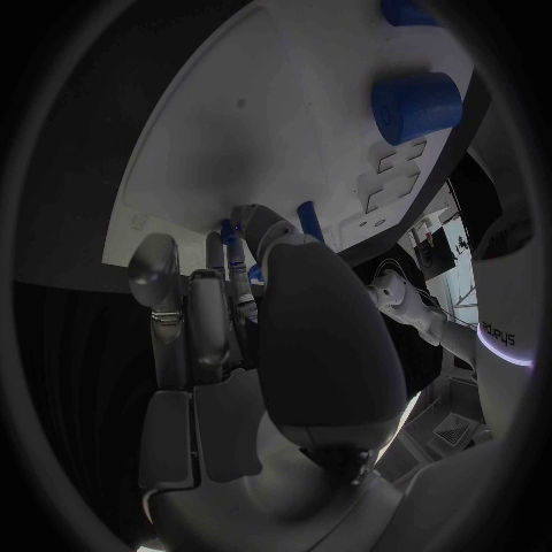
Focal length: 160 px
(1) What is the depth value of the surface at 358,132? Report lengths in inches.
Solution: Around 3.4 in.
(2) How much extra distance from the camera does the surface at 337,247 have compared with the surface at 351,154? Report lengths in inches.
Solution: Around 7.9 in.
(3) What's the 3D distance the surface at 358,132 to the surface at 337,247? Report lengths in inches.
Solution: Around 9.2 in.
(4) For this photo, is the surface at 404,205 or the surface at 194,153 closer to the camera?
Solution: The surface at 194,153.
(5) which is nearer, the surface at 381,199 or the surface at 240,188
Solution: The surface at 240,188.
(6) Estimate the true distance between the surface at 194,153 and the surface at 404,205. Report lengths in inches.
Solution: Around 12.7 in.
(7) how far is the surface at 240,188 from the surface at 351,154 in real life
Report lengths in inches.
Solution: Around 3.7 in.
